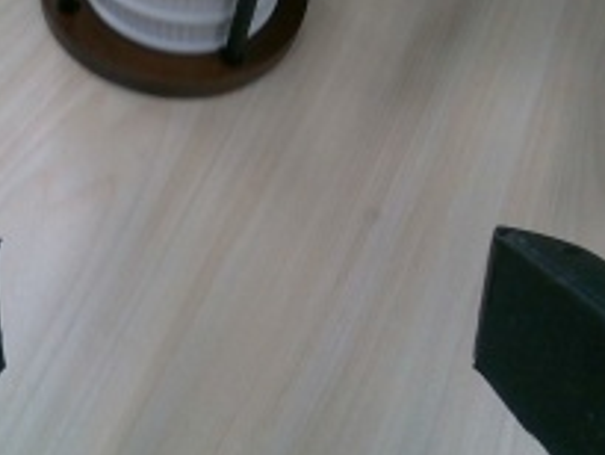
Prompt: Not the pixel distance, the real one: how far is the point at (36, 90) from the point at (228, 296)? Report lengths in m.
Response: 0.103 meters

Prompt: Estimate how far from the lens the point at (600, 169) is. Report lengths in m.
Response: 0.279 meters

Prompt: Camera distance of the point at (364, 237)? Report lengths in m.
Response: 0.234 meters

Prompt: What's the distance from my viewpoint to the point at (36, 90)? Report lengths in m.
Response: 0.221 meters

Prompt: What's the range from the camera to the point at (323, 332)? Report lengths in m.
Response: 0.214 meters

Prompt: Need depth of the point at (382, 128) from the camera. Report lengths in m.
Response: 0.258 meters

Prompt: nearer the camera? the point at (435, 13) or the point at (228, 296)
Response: the point at (228, 296)

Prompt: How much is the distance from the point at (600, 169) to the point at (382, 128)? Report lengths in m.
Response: 0.090 meters

